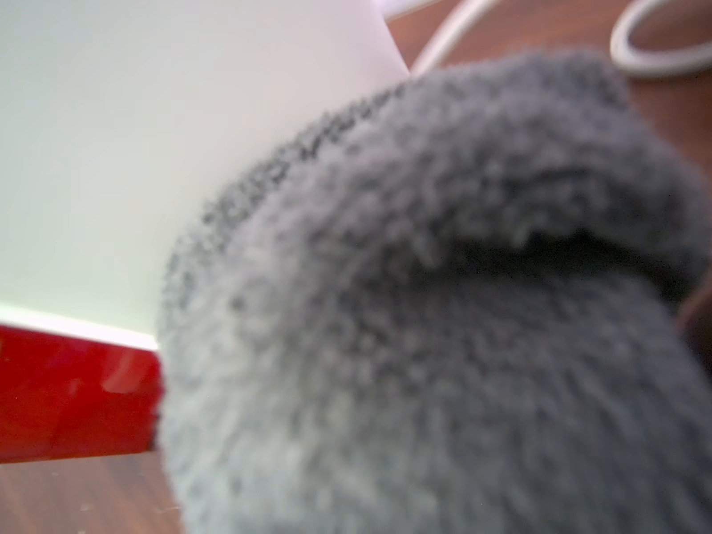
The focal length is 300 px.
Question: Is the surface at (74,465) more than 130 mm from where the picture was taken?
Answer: yep

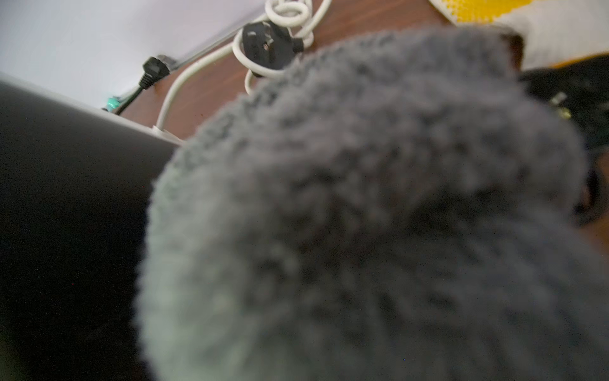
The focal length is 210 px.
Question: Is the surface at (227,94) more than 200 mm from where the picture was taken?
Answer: yep

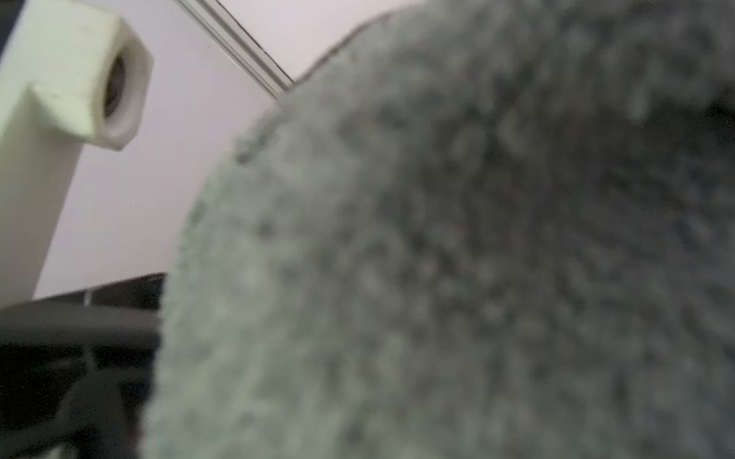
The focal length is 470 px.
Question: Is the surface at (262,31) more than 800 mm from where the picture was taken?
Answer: nope

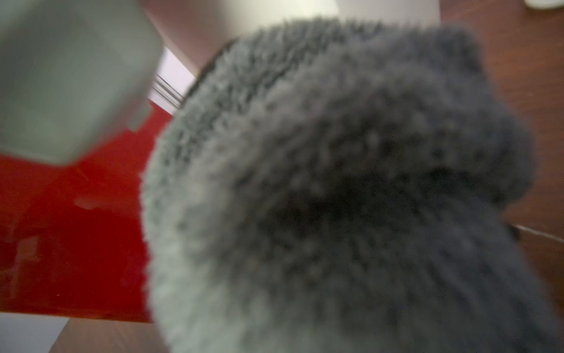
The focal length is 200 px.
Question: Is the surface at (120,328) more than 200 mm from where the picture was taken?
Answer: yep

